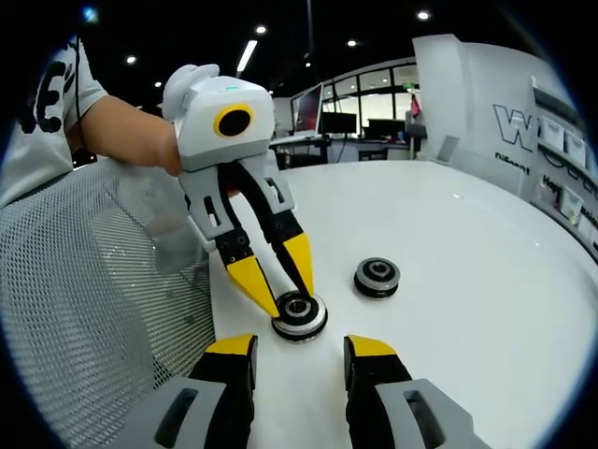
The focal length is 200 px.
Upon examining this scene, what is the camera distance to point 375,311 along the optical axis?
15.4 cm

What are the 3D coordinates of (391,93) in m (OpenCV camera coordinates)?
(1.735, -2.762, 2.715)

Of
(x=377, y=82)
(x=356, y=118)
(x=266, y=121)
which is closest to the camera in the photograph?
(x=266, y=121)

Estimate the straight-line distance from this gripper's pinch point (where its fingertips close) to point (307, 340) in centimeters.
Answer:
1.7

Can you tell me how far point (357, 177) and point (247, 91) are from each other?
1.624ft

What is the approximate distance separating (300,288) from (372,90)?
4.521 m

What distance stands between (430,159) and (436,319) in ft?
8.371

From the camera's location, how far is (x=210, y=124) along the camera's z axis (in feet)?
0.347

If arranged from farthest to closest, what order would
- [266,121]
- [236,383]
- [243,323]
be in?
[243,323], [266,121], [236,383]

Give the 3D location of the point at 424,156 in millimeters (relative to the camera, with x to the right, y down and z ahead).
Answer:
(1598, -1052, 2032)

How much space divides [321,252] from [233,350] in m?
0.167

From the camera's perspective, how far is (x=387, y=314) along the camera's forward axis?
148mm

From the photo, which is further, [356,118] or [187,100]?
[356,118]

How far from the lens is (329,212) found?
33.2 centimetres

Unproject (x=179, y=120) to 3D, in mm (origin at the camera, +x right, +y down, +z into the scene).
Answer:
(-89, -87, 107)

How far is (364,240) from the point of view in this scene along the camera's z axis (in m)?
0.250

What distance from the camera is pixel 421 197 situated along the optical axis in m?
0.393

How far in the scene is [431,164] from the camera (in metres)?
0.891

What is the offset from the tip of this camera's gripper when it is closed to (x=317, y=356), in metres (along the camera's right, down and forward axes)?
(0.008, 0.023, -0.002)

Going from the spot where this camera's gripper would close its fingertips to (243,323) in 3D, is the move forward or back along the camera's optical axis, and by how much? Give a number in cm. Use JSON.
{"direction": "forward", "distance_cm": 2.6}

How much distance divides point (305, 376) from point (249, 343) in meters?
0.051

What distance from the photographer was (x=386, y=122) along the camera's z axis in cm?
269.1

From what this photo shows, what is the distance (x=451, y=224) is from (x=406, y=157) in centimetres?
247.5

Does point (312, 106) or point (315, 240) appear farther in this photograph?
point (312, 106)

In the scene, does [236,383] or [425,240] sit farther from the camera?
[425,240]

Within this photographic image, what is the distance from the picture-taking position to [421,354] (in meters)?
0.110

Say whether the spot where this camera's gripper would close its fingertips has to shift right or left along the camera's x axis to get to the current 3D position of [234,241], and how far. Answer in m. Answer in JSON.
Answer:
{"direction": "left", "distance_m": 0.049}
